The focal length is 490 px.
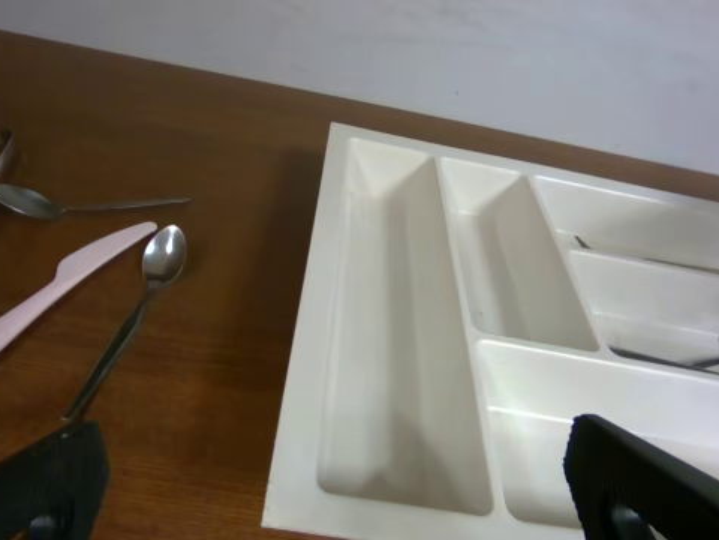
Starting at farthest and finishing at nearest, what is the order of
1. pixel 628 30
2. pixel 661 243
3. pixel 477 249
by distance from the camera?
pixel 628 30 → pixel 661 243 → pixel 477 249

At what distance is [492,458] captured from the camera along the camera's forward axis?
0.688 feet

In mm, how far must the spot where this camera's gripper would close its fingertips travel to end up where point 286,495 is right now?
97

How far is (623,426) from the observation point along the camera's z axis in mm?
296

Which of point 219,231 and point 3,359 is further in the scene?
point 219,231

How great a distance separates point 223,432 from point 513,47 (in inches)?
20.58

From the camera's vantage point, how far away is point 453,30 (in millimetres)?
548

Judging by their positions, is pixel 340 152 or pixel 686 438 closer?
pixel 686 438

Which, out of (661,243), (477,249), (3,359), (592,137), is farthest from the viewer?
(592,137)

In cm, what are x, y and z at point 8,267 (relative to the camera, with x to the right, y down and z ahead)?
(-21.6, -0.1, 28.9)

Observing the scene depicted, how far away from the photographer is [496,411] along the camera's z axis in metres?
0.288

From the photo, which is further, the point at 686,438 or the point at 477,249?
the point at 477,249

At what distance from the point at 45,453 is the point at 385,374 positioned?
22.9 cm

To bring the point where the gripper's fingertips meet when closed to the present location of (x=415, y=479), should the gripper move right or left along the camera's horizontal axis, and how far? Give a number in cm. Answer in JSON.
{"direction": "right", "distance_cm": 3.3}

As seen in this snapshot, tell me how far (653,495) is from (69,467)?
3.68 inches

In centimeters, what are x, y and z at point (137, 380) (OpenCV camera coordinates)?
(-11.8, 5.8, 25.2)

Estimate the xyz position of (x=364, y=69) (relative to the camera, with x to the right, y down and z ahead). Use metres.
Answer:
(0.006, -0.237, 0.576)

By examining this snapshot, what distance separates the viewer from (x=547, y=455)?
0.274 m

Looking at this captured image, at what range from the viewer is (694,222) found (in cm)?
44.7

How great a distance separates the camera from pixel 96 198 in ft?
1.159

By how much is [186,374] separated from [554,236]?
26.7 centimetres

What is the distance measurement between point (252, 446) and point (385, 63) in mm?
475

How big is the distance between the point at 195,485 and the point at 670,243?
45.4 cm

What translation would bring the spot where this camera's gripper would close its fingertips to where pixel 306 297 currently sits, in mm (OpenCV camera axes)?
(-23, -20, 154)

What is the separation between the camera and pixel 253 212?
38.2 centimetres

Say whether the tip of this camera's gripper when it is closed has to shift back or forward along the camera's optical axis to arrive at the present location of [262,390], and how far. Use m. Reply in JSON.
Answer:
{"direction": "forward", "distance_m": 0.170}

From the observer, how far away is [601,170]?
1.943ft
